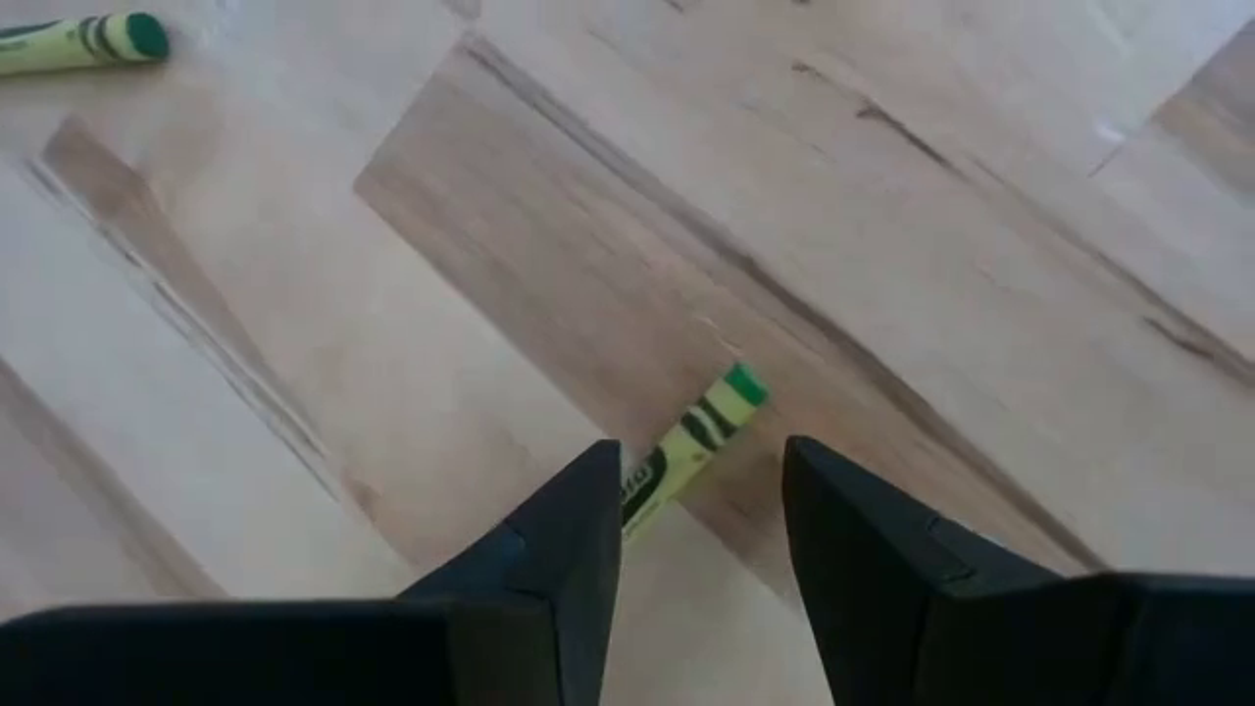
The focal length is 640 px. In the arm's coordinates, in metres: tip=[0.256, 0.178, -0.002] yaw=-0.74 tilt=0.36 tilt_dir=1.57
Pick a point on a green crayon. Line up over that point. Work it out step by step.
Green crayon: at (691, 442)
Where the gripper would land: (702, 461)
Offset right in the picture ≈ -0.002 m
Offset up in the picture ≈ 0.004 m
Picture right, in the arm's axes = (cos(yaw), sin(yaw)) = (cos(-0.74), sin(-0.74)) = (0.738, -0.674)
Picture up, in the arm's axes = (-sin(yaw), cos(yaw)) = (0.674, 0.738)
Move = offset right × picture right + offset up × picture up = -0.002 × (0.738, -0.674) + 0.004 × (0.674, 0.738) = (0.001, 0.004) m
Target = tip + move = (0.256, 0.178) + (0.001, 0.004) = (0.257, 0.182) m
Length of the move = √(0.001² + 0.004²) = 0.004 m
Already lined up (within 0.02 m)? 0.004 < 0.02, so yes
